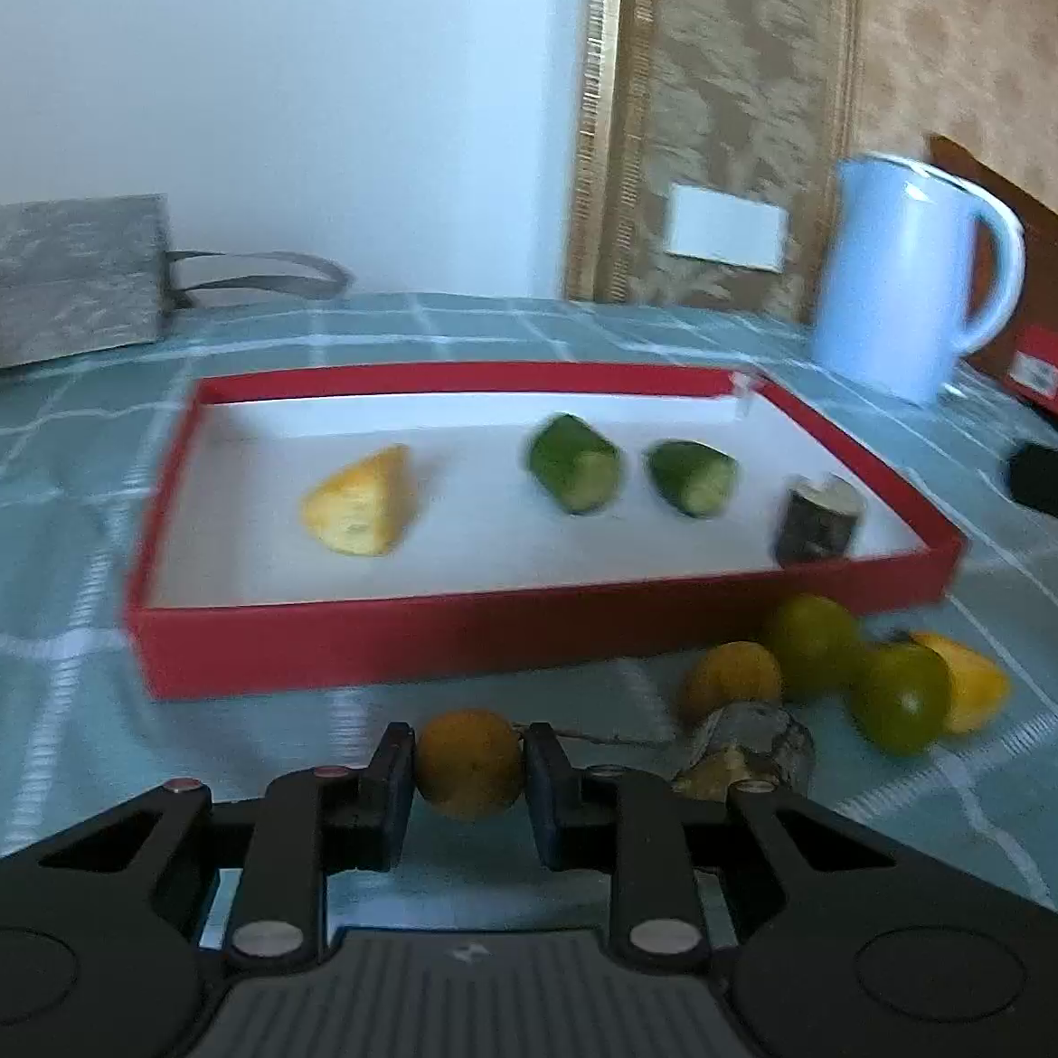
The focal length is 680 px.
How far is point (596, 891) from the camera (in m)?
0.141
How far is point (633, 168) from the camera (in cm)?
64.3
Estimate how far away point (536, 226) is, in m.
0.739
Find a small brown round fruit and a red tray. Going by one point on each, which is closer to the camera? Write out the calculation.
Small brown round fruit: pixel (467, 752), depth ≈ 12.9 cm
Red tray: pixel (201, 647), depth ≈ 16.7 cm
Depths: 12.9 < 16.7
Answer: small brown round fruit
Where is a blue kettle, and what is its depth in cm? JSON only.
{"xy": [893, 328], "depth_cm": 50.1}
